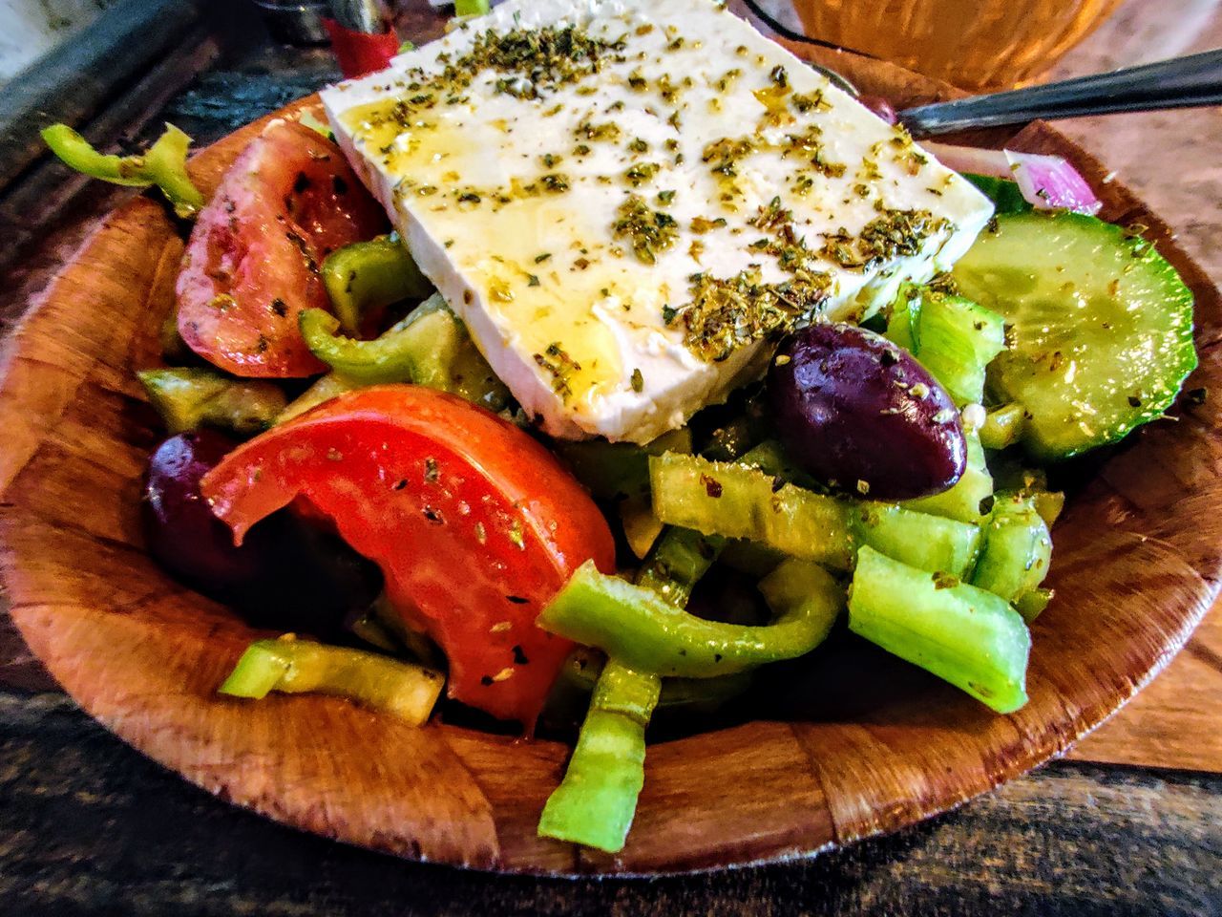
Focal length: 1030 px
the dark purple olive at (265,557) physical width: 1.7 centimetres
the dark purple olive at (265,557) to the chopped green pepper at (682,631) straight line: 6.9 centimetres
the dark purple olive at (265,557) measured length: 3.8 centimetres
estimated width of the cucumber slice at (1079,327): 3.8 centimetres
